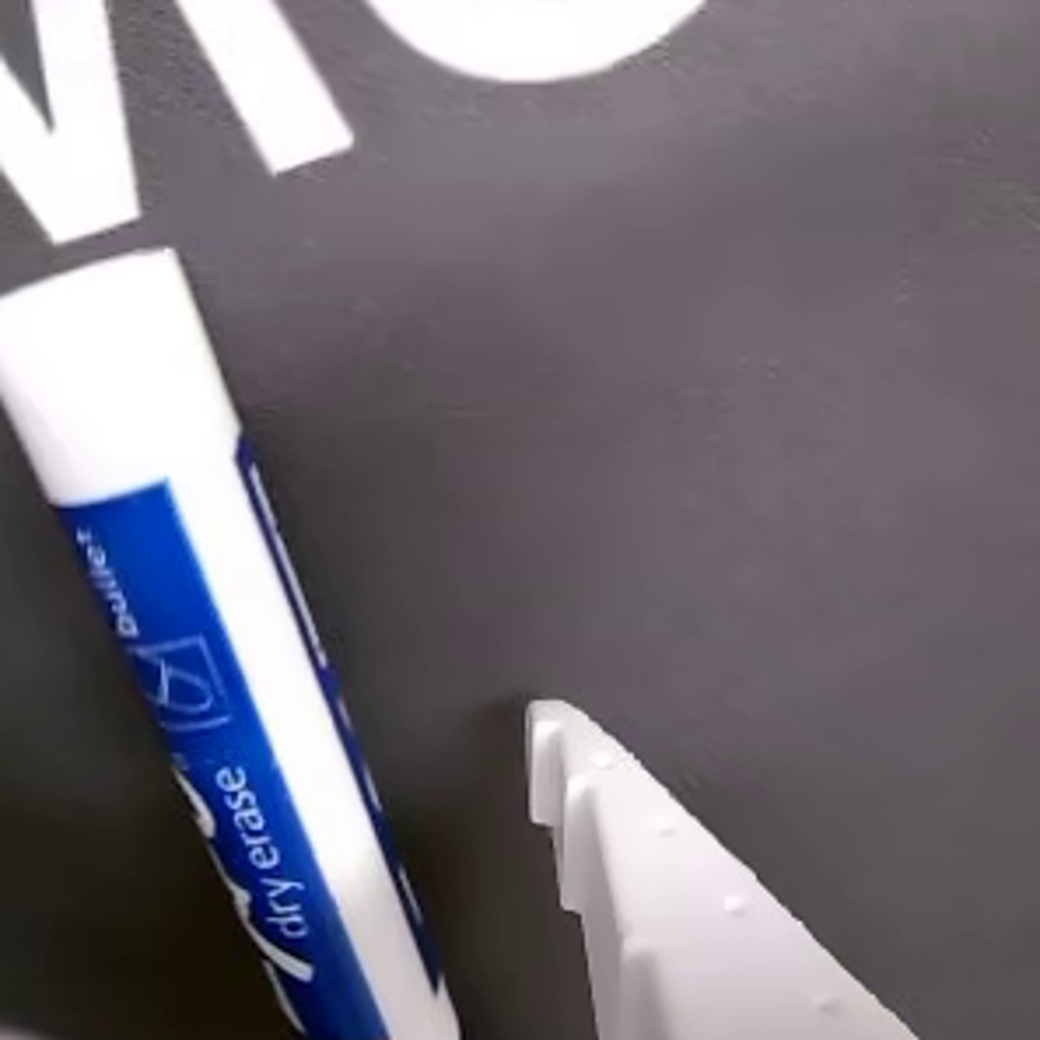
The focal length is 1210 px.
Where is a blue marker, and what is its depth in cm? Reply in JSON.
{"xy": [99, 358], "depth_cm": 9.9}
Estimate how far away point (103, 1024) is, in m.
0.147
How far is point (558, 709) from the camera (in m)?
0.125
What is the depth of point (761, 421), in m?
0.118
